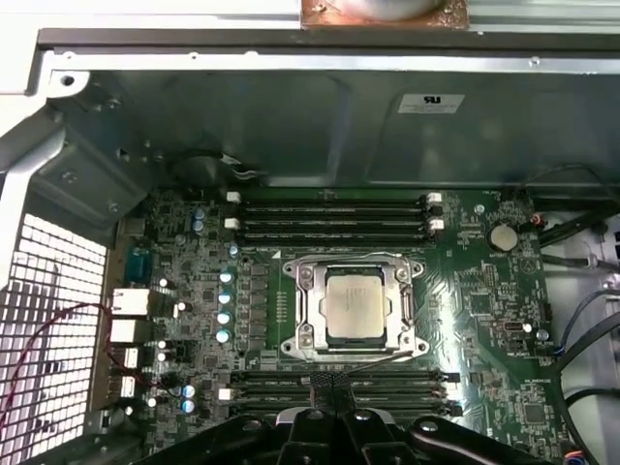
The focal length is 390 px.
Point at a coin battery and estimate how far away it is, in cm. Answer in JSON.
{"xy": [501, 235], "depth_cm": 28.5}
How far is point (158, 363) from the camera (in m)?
0.26
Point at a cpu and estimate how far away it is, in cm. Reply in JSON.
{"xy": [353, 305], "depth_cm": 26.8}
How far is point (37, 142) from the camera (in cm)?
15.7
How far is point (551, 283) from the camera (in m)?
0.30
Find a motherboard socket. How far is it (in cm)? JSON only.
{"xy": [302, 303], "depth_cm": 27.2}
